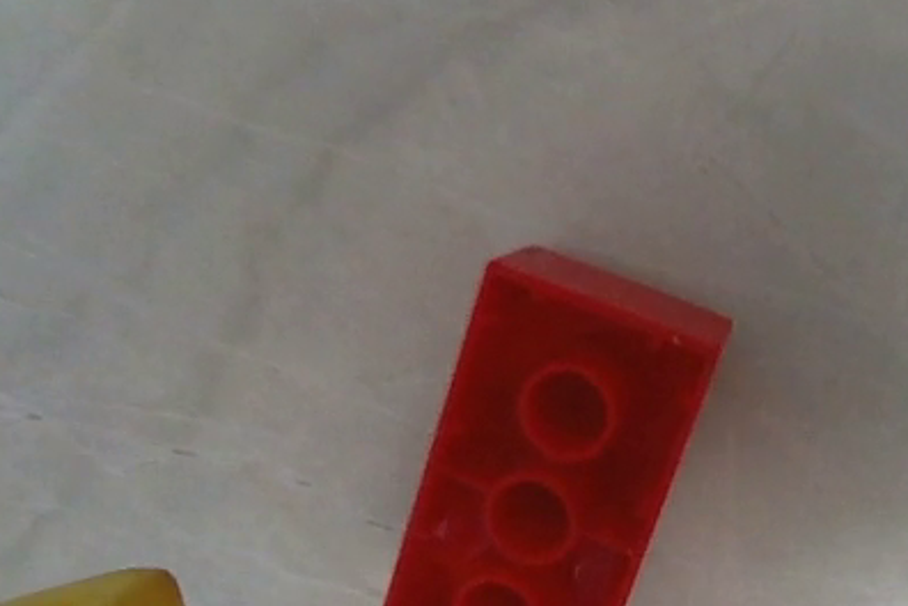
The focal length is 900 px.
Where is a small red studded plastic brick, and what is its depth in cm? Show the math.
Pixel: (585, 368)
Edges: (430, 457), (648, 541)
Span in the image = √((648 − 430)² + (541 − 457)²) = 234 px
Actual span ≈ 3.1 cm
Distance = focal length × actual span ÷ span in the image = 900 × 3.1 ÷ 234 = 11.9 cm
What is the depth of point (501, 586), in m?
0.12
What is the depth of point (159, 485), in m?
0.16
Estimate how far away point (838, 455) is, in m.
0.13
